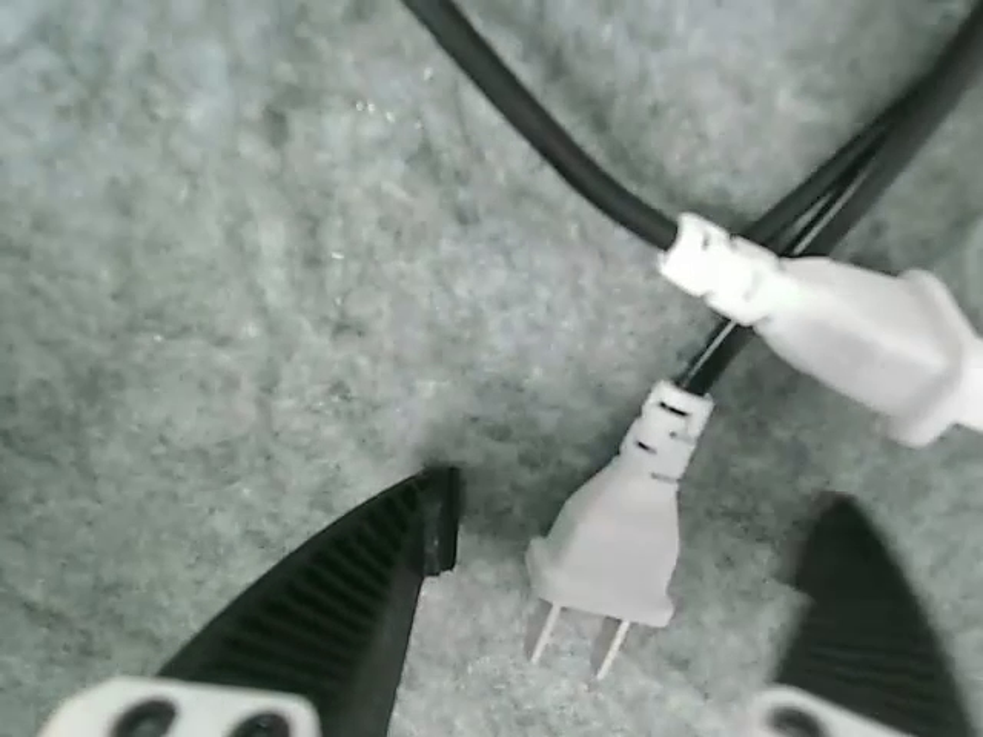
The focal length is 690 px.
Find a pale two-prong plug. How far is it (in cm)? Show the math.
Position in the image: (613, 547)
Edges: (557, 514), (680, 538)
Apparent size = sqrt((680 - 557)^2 + (538 - 514)^2) = 125 px
Physical size ≈ 2.0 cm
Depth = focal length * physical size / apparent size = 690 * 2.0 / 125 = 11.0 cm
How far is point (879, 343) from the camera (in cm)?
8.4
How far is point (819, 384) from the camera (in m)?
0.11
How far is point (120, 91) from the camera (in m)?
0.09
